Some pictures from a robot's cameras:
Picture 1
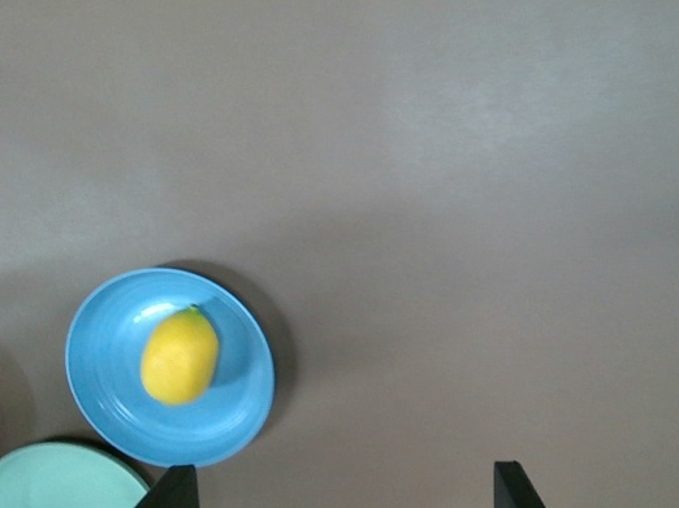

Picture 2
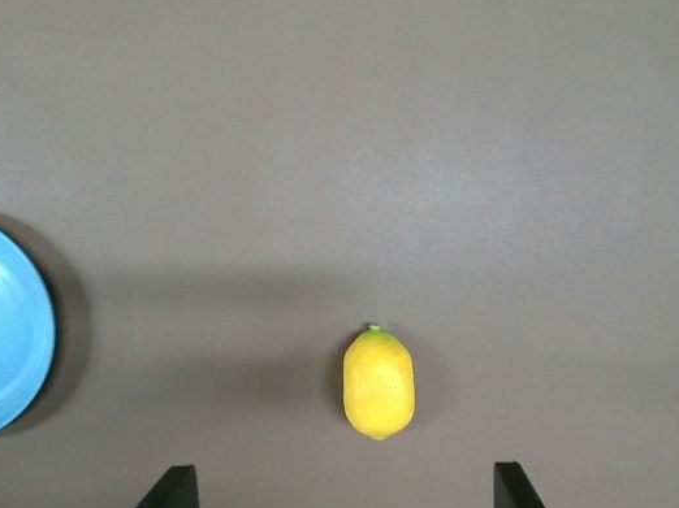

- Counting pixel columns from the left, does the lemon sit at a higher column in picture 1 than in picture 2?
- no
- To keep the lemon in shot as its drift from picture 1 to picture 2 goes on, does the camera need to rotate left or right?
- right
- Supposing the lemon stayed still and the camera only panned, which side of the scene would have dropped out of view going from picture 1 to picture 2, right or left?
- right
